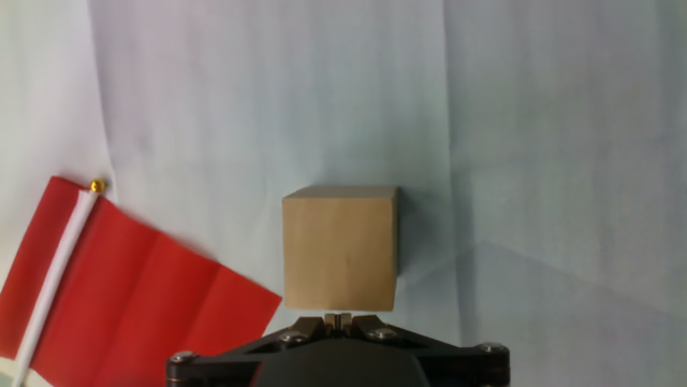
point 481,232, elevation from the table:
0 centimeters
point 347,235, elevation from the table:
6 centimeters
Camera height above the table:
30 centimeters
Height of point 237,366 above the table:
20 centimeters
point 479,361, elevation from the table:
19 centimeters
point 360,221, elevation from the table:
6 centimeters
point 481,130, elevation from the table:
0 centimeters
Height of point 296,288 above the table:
6 centimeters
